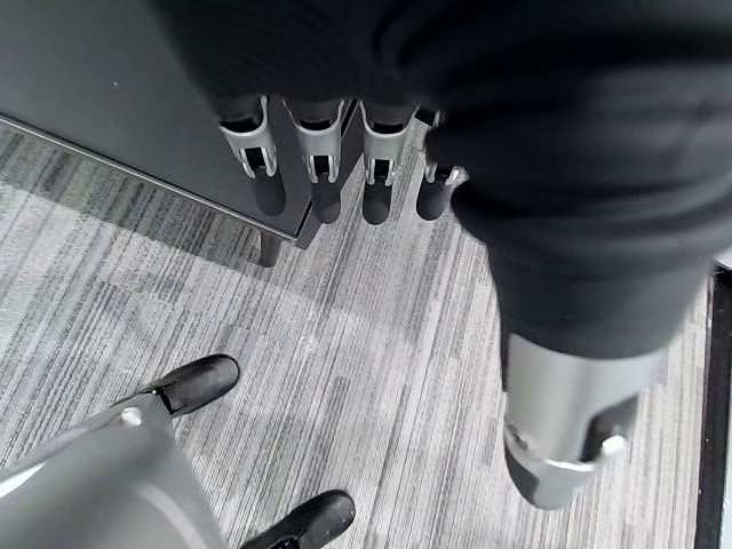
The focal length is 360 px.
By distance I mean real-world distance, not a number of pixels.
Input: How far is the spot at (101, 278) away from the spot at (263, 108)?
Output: ~57.3 cm
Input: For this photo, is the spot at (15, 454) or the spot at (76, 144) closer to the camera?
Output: The spot at (76, 144)
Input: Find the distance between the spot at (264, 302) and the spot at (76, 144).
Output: ~32.5 cm
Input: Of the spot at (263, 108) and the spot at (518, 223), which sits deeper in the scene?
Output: The spot at (263, 108)
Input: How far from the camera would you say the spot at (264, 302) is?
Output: ~61.3 cm
